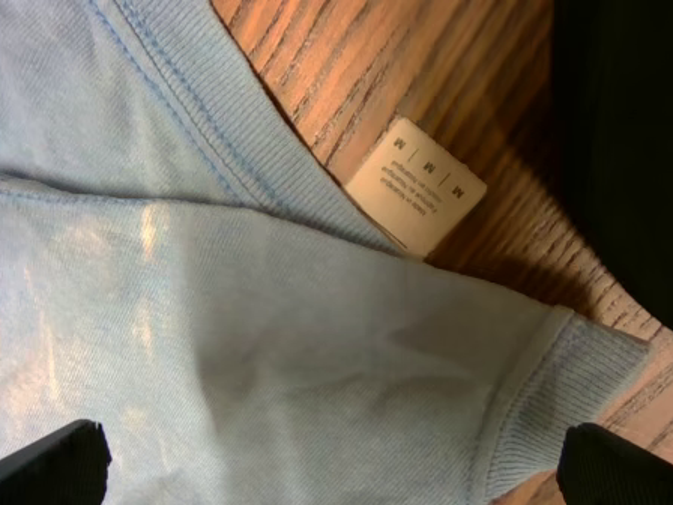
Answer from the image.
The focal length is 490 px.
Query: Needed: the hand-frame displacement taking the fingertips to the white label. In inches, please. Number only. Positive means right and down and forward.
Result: (0.8, -1.6, 1.6)
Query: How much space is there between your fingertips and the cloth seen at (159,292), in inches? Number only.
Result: 2.6
